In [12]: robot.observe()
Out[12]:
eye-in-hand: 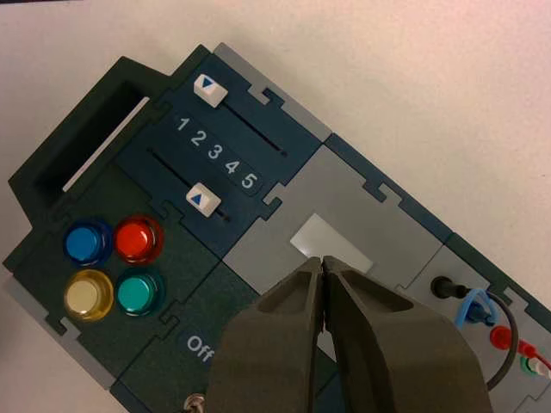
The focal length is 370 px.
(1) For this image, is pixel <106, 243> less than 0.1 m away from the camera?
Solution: nope
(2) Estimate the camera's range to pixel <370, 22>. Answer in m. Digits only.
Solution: 0.329
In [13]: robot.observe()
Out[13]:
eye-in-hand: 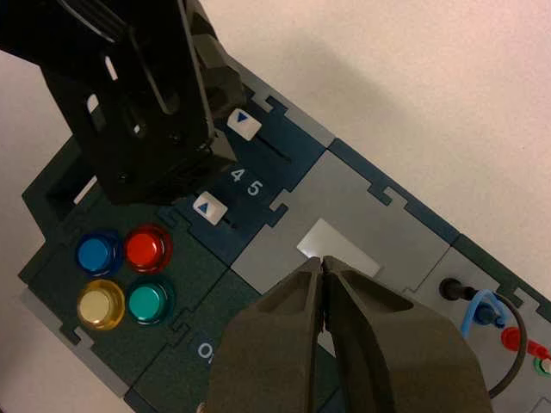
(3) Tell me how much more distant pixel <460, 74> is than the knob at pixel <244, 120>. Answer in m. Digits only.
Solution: 0.068
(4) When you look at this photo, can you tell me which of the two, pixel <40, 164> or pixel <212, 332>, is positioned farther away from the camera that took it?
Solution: pixel <40, 164>
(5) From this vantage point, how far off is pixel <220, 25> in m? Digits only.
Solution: 0.352
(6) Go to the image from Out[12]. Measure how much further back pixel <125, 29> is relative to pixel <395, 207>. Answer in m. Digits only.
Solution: 0.130
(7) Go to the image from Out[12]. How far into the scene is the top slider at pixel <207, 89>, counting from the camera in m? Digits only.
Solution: 0.232
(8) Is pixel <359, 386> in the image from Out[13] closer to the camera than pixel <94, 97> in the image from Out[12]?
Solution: yep
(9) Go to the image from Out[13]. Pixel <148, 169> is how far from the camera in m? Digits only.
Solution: 0.128
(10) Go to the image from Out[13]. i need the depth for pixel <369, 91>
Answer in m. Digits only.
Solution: 0.324
